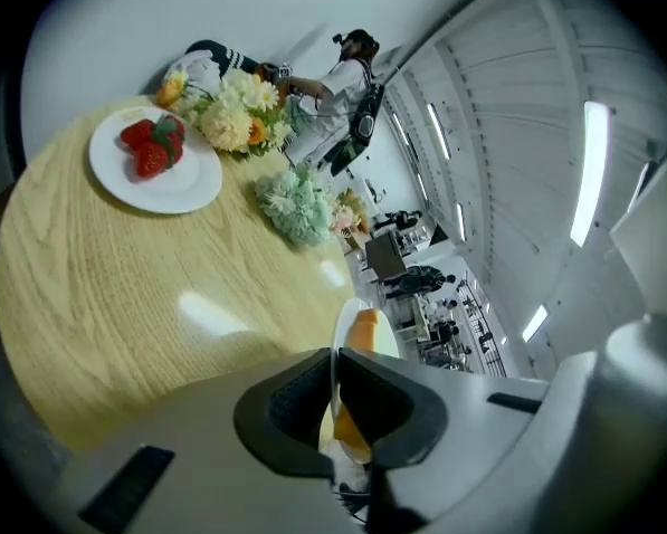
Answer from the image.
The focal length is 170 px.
[INFO] pixel 469,190 camera range (meters): 3.057
[INFO] less depth (pixel 380,253 vs pixel 218,235): pixel 218,235
[INFO] camera range to pixel 224,295 (meters): 0.153
[INFO] pixel 256,292 camera distance (meters): 0.192
[INFO] more distant of pixel 184,279 / pixel 197,215: pixel 197,215
